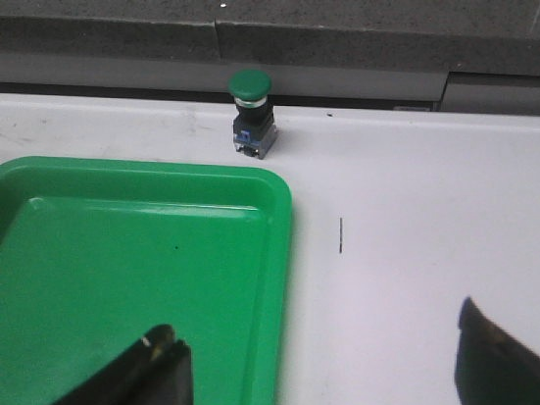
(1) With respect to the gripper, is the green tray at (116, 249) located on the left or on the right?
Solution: left
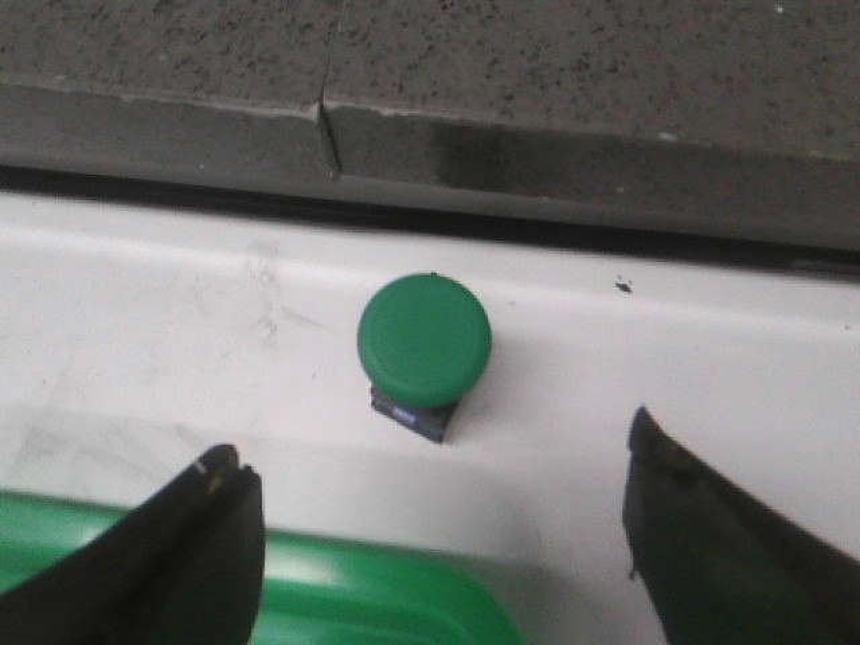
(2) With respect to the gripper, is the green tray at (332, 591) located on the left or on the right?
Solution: left
